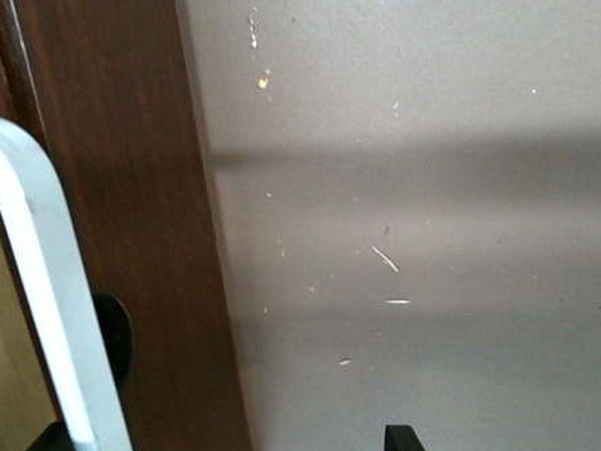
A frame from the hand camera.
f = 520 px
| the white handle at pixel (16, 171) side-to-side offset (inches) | 1.6 left |
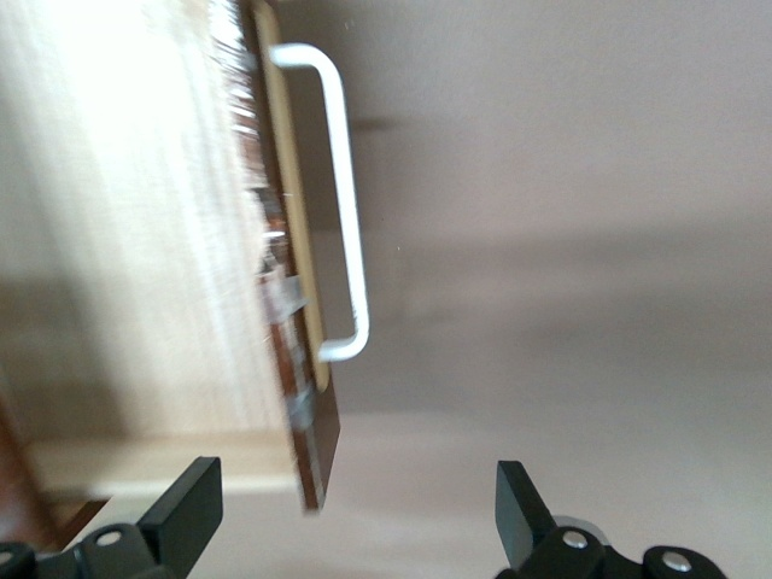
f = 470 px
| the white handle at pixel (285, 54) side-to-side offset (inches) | 1.6 left |
